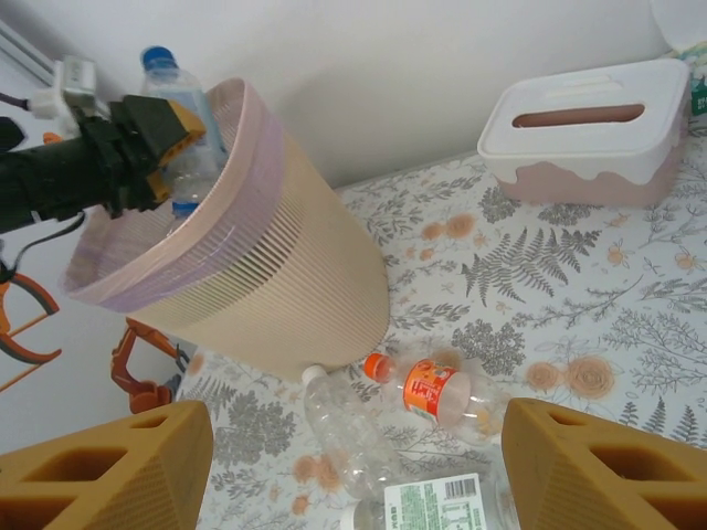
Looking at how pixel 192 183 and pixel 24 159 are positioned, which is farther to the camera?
pixel 192 183

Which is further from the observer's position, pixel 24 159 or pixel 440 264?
pixel 440 264

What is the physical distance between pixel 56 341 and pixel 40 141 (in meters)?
0.32

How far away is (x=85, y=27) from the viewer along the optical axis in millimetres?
675

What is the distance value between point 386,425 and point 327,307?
149 mm

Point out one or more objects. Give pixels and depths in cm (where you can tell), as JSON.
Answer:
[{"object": "green-labelled bottle", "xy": [436, 501], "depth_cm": 37.7}, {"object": "bin", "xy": [277, 277], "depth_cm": 42.5}, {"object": "clear bottle", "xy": [354, 431]}, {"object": "orange-labelled bottle", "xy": [436, 389], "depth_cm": 41.1}]

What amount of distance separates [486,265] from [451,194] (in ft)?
0.47

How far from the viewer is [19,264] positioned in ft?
2.12

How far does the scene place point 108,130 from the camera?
1.134ft

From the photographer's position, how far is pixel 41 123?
69.5 cm

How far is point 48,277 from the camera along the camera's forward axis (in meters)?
0.68

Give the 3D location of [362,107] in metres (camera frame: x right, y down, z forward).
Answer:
(0.013, -0.246, 0.683)

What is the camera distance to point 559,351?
0.42 meters

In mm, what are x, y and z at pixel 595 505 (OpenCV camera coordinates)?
(34, 34, 61)

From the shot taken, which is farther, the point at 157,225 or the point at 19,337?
the point at 19,337

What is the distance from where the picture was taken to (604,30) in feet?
1.66

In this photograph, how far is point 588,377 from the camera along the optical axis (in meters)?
0.40

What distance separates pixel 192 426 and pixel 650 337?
1.390ft
